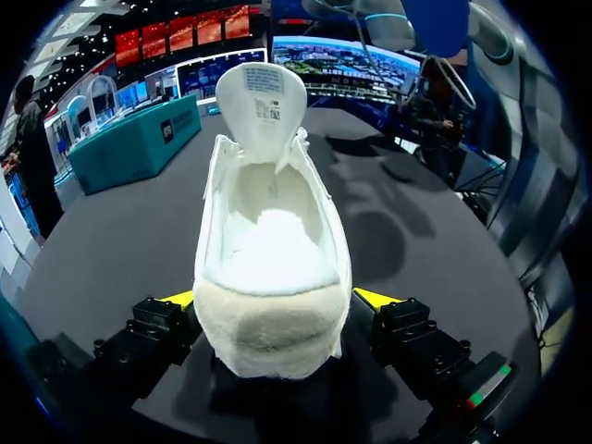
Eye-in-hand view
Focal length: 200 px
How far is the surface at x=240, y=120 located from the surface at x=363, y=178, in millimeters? 226mm
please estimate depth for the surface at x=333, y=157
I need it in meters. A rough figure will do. 0.37m
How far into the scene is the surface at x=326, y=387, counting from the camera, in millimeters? 97mm
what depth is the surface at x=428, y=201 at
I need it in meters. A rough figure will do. 0.26m
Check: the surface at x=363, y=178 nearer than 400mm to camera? Yes
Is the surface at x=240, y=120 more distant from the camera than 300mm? No
